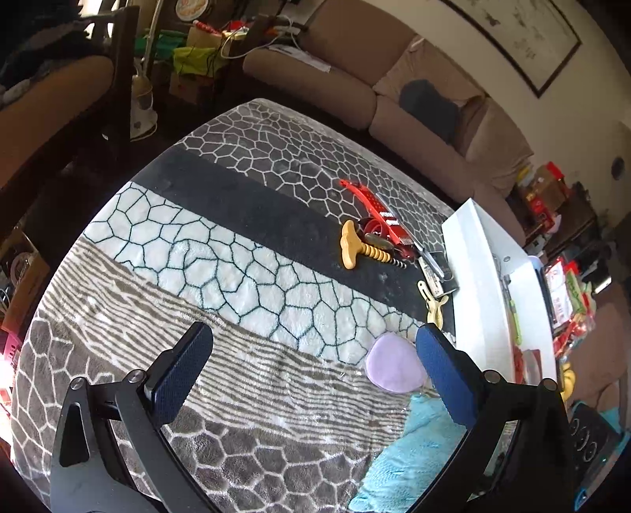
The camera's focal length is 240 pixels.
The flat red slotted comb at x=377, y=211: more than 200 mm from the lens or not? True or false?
true
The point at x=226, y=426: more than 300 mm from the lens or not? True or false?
false
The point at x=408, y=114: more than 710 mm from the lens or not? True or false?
true
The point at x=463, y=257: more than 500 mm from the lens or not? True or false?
false
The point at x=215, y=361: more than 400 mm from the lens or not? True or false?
false
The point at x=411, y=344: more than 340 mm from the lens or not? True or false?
false
